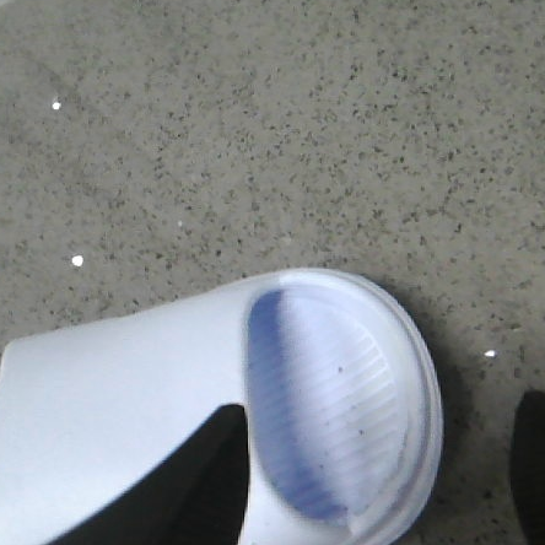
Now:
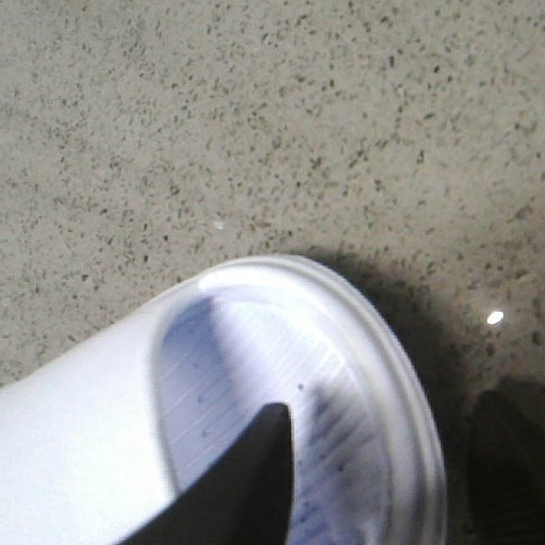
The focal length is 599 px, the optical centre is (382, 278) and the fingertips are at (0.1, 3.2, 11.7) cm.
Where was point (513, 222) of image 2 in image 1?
[516, 289]
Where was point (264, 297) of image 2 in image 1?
[328, 298]
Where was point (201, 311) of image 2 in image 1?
[270, 300]
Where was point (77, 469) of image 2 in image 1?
[178, 383]
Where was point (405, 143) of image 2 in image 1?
[449, 215]
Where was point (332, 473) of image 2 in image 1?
[353, 434]
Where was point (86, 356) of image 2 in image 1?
[187, 308]
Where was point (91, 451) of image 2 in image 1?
[190, 373]
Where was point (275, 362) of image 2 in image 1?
[323, 348]
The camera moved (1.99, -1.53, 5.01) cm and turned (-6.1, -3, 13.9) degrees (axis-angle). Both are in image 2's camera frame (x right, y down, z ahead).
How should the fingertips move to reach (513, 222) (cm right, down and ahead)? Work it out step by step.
Match in image 1: (516, 289)
Lens distortion: small
With the camera's turn undone = (516, 289) rotated by (6.1, 3, -13.9) degrees = (541, 188)
Disparity in y = 188 − 222 = -34 px
Pixels from centre = 188 − 278 = -90 px
Depth = (focal length × move down − pixels from centre × move ahead) ÷ disparity = (599 × (-1.53) − (-90) × 5.01) ÷ (-34) = (-916.47 − (-450.9)) ÷ (-34) = -465.57 ÷ (-34) = 13.7 cm
Right of the camera = (x − centre x) × depth ÷ focal length = (513 − 382) × 13.7 ÷ 599 = 3.0 cm
Down from the camera = (y − centre y) × depth ÷ focal length = (222 − 278) × 13.7 ÷ 599 = -1.3 cm
From the fingertips = (right, down, depth) − fingertips = (3.0, -1.3, 13.7) − (0.1, 3.2, 11.7) = (2.9, -4.5, 2.0) cm
If I closed now, would that point be between the fingertips? no
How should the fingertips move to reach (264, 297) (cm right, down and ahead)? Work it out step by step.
Match in image 1: (328, 298)
Lens distortion: small
With the camera's turn undone = (328, 298) rotated by (6.1, 3, -13.9) degrees = (358, 243)
Disparity in x = 358 − 264 = 94 px
Pixels from centre = 358 − 382 = -24 px
Depth = (focal length × move right − pixels from centre × move ahead) ÷ disparity = (599 × 1.99 − (-24) × 5.01) ÷ 94 = (1192.01 − (-120.24)) ÷ 94 = 1312.25 ÷ 94 = 14.0 cm
Right of the camera = (x − centre x) × depth ÷ focal length = (264 − 382) × 14.0 ÷ 599 = -2.8 cm
Down from the camera = (y − centre y) × depth ÷ focal length = (297 − 278) × 14.0 ÷ 599 = 0.4 cm
From the fingertips = (right, down, depth) − fingertips = (-2.8, 0.4, 14.0) − (0.1, 3.2, 11.7) = (-2.9, -2.8, 2.3) cm
If I closed now, would that point be between the fingertips? no
